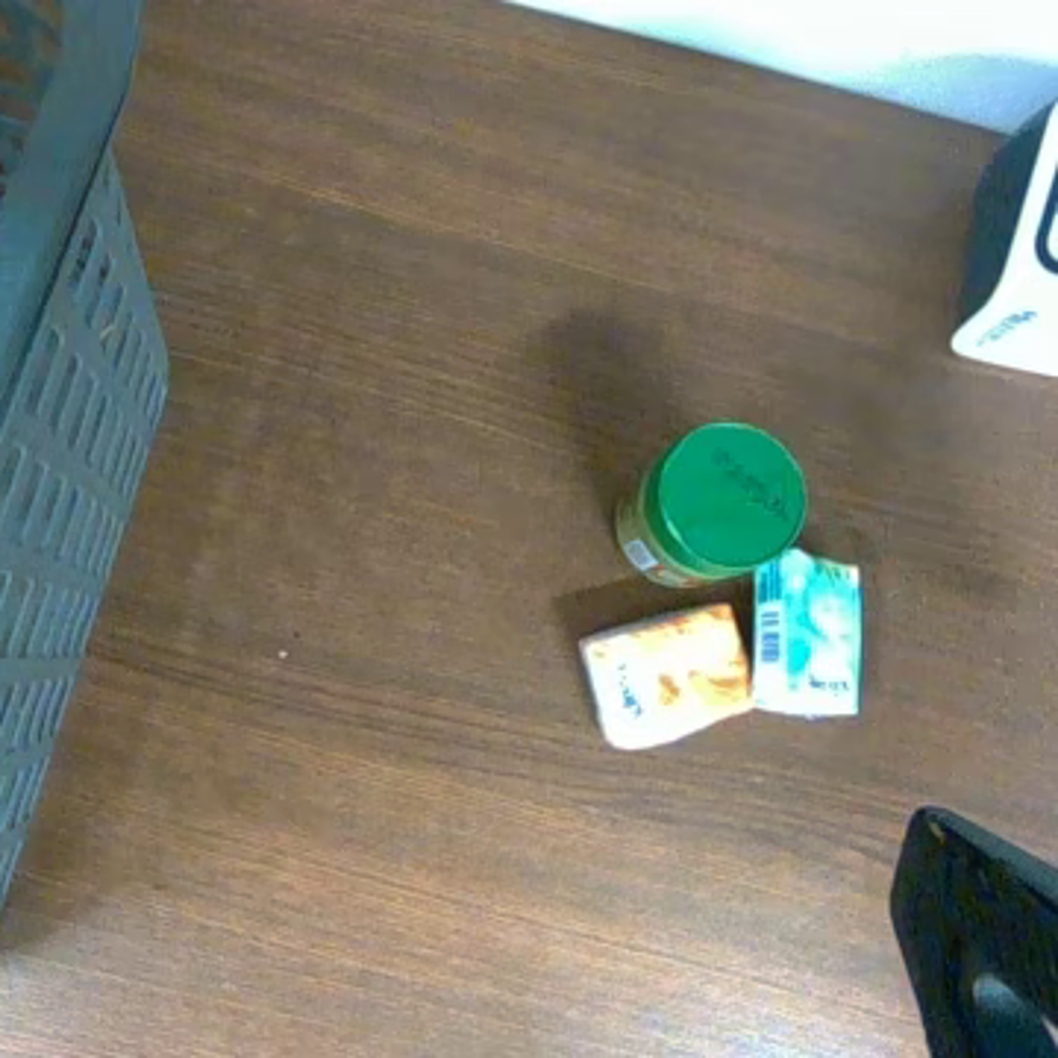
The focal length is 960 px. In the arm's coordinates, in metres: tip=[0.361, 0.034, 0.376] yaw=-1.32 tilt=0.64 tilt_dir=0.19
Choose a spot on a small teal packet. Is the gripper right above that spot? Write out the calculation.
Small teal packet: at (803, 586)
Spot straight below the gripper: (391, 742)
Error right in the image: about 0.196 m
Error up in the image: about 0.076 m
Image right, in the arm's axes = (cos(yaw), sin(yaw)) = (cos(-1.32), sin(-1.32)) = (0.248, -0.969)
Image up, in the arm's axes = (-sin(yaw), cos(yaw)) = (0.969, 0.248)
Move = error right * image right + error up * image up = 0.196 * (0.248, -0.969) + 0.076 * (0.969, 0.248) = (0.122, -0.171) m
New position = tip + move = (0.361, 0.034) + (0.122, -0.171) = (0.483, -0.137) m
Length of the move = sqrt(0.122^2 + (-0.171)^2) = 0.210 m
Lined up (within 0.02 m)? 0.210 >= 0.02, so no
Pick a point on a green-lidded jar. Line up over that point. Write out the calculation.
Green-lidded jar: at (712, 515)
Spot straight below the gripper: (391, 742)
Error right in the image: about 0.138 m
Error up in the image: about 0.101 m
Image right, in the arm's axes = (cos(yaw), sin(yaw)) = (cos(-1.32), sin(-1.32)) = (0.248, -0.969)
Image up, in the arm's axes = (-sin(yaw), cos(yaw)) = (0.969, 0.248)
Move = error right * image right + error up * image up = 0.138 * (0.248, -0.969) + 0.101 * (0.969, 0.248) = (0.132, -0.109) m
New position = tip + move = (0.361, 0.034) + (0.132, -0.109) = (0.493, -0.075) m
Length of the move = sqrt(0.132^2 + (-0.109)^2) = 0.171 m
Lined up before the move (within 0.02 m)? 0.171 >= 0.02, so no
